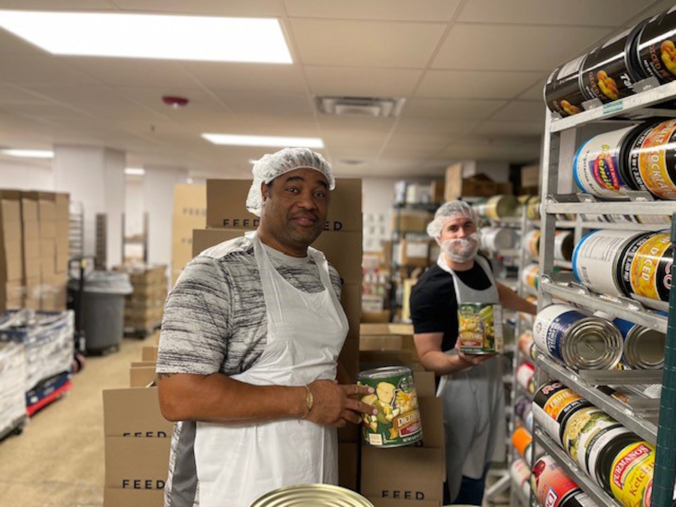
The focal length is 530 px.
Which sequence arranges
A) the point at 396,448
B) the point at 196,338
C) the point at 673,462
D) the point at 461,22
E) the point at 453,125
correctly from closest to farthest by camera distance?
the point at 673,462, the point at 196,338, the point at 396,448, the point at 461,22, the point at 453,125

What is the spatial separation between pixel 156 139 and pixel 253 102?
2.82 metres

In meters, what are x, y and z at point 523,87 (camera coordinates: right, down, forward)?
(1.17, -1.05, 3.32)

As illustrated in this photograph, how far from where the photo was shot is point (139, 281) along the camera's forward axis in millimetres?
7039

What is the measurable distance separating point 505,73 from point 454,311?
156 centimetres

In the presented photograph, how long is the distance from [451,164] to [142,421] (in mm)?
6618

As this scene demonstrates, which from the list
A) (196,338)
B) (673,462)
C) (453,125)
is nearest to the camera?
(673,462)

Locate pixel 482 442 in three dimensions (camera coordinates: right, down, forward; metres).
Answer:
(0.64, 0.83, 2.32)

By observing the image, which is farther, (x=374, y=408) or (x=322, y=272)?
(x=322, y=272)

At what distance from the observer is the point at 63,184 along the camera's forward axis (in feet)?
23.3

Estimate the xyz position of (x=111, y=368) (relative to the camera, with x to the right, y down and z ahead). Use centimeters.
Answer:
(-246, 125, 573)

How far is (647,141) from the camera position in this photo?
1137 mm

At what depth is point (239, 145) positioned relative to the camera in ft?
22.0

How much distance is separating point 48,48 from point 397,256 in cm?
434

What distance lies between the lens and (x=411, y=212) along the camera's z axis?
27.0 feet

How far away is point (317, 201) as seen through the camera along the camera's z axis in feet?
4.89

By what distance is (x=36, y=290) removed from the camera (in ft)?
17.2

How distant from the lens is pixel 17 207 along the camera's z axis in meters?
4.84

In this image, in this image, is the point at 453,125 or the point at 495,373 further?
the point at 453,125

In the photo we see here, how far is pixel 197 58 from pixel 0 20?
0.93m

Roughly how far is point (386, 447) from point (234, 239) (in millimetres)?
684

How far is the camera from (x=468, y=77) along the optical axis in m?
3.14

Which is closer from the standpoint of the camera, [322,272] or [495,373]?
[322,272]
